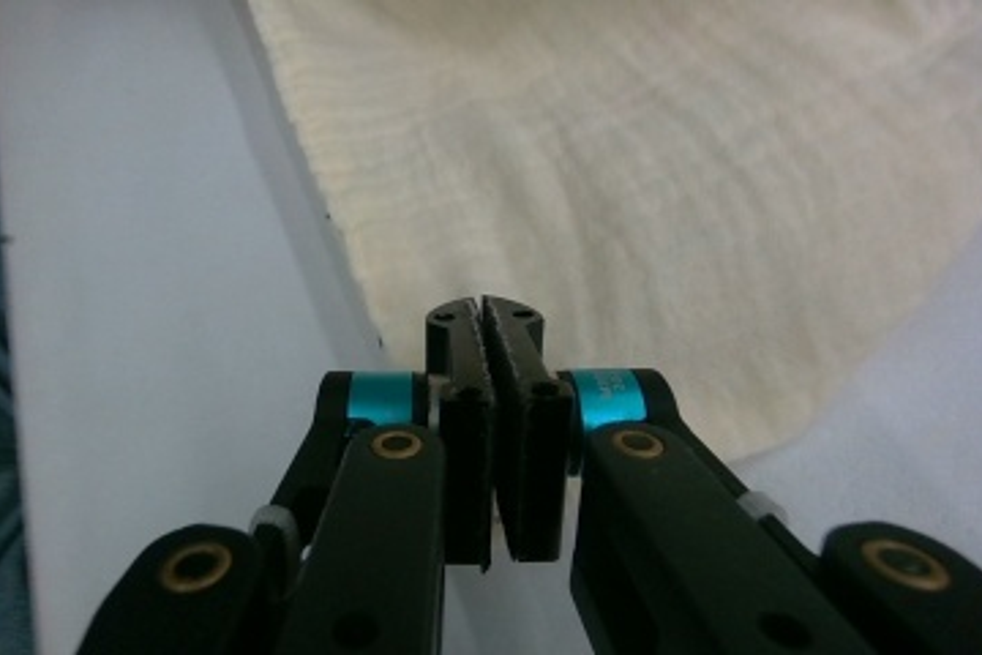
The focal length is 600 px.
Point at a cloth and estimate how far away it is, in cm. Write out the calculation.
Location: (688, 178)
Endpoints: (342, 229), (969, 229)
Apparent size = 969 - 342 = 627 px
Physical size ~ 13.7 cm
Depth = focal length * physical size / apparent size = 600 * 13.7 / 627 = 13.1 cm
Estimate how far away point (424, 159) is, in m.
0.15
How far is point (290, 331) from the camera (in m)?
0.14
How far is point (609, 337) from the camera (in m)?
0.12
